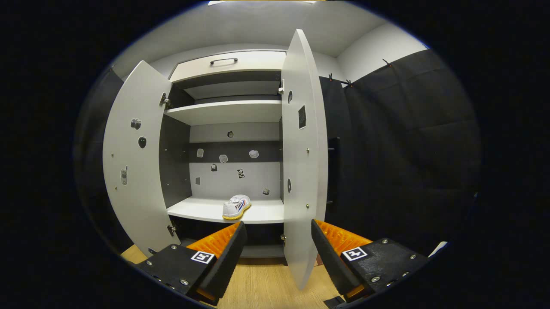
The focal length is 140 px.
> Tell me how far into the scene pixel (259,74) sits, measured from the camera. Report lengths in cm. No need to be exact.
47
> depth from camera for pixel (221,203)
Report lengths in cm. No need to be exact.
60
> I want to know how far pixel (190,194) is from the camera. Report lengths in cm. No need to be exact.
65
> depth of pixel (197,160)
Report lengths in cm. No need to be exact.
69
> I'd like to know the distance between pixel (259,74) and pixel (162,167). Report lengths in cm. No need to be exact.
60
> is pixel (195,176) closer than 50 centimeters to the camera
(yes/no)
no
